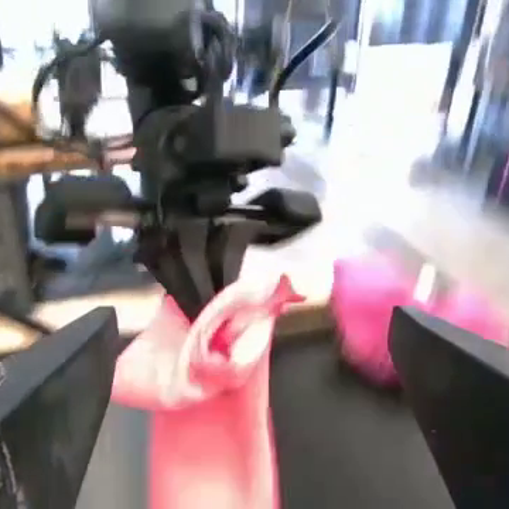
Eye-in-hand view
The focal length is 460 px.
Would a 0.09m advance of the TCP along its approach vector fall short of the pink towel seen at 201,371? yes
Could you tell me the side and height adjustment to line the gripper up with the pink towel seen at 201,371? Use a full sentence. For a straight-on approach to the pink towel seen at 201,371, shift the end effector 0.023m to the left and 0.096m down.
